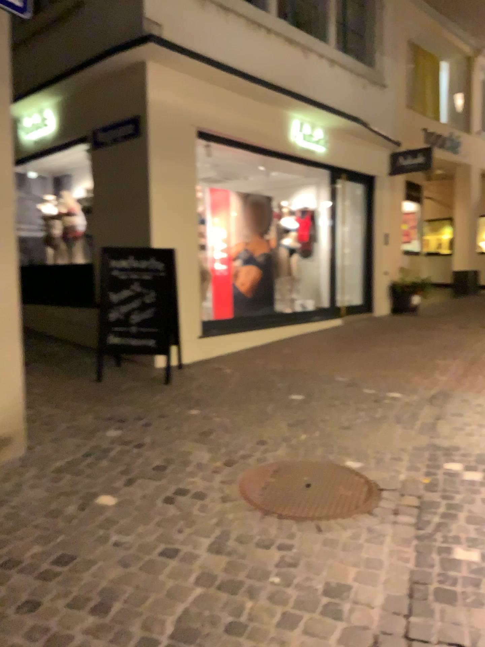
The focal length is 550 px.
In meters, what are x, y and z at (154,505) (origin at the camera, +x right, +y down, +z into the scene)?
(-0.43, 0.93, 2.67)

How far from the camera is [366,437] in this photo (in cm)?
359

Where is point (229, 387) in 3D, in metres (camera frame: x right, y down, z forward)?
(-0.10, 0.61, 4.73)

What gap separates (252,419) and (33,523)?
5.80ft

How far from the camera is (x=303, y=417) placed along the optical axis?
399 centimetres

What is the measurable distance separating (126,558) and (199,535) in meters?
0.34

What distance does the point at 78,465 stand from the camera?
3137mm

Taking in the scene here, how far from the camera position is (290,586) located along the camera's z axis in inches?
80.0

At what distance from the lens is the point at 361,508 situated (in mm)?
2646

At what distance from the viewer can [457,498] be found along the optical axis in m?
2.69

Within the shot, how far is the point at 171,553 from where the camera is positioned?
2258 millimetres

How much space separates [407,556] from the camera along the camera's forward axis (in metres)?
2.22

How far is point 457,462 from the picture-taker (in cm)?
312

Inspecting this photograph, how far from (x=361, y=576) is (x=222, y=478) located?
107 cm

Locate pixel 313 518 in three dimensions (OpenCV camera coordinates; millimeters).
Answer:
(336, 945, 2555)

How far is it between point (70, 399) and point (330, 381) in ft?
7.32

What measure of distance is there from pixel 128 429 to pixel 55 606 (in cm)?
179
